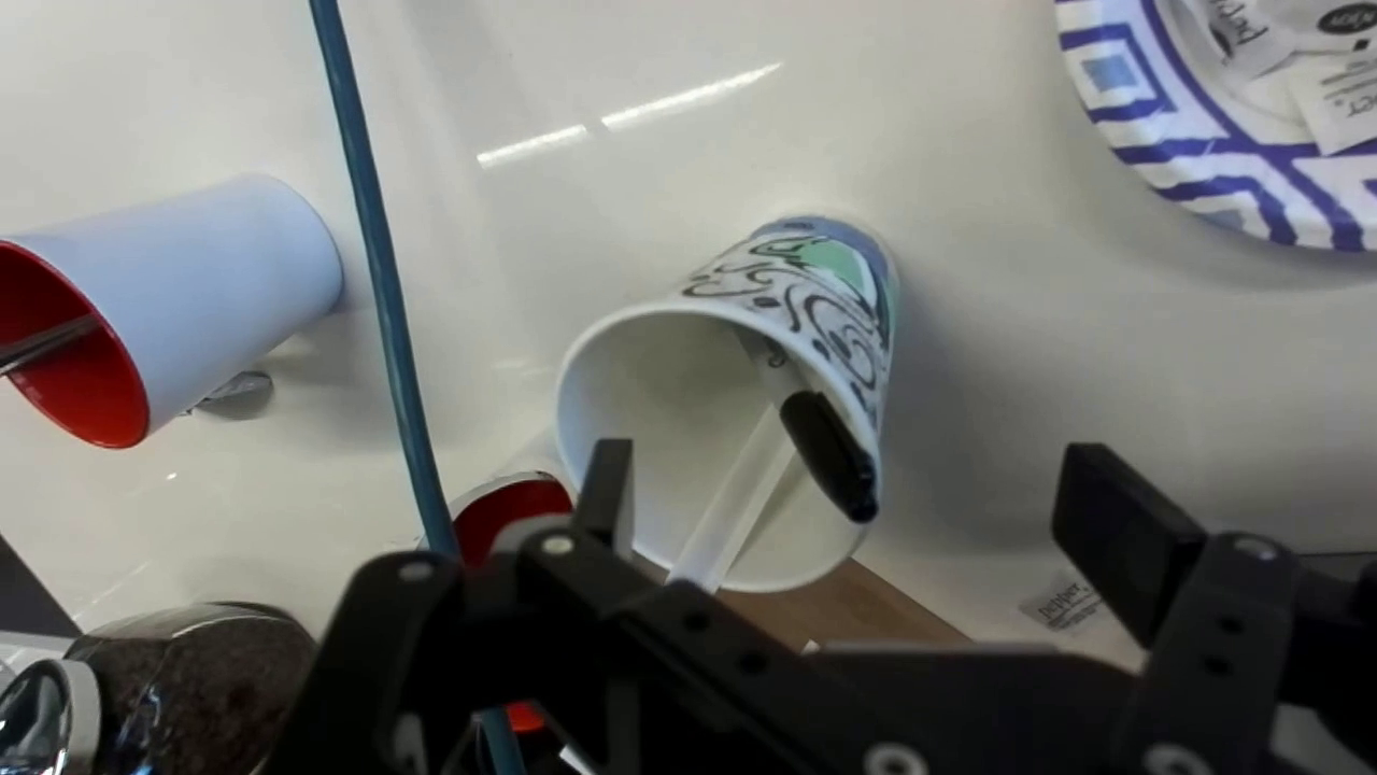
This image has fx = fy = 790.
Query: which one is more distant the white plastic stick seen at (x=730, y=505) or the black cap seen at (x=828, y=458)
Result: The white plastic stick.
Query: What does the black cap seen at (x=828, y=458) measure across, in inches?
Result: About 0.5 inches.
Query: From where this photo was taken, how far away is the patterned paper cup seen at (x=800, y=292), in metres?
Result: About 0.201 metres.
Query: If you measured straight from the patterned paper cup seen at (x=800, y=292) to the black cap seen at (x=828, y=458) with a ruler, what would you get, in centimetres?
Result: About 4.6 centimetres.
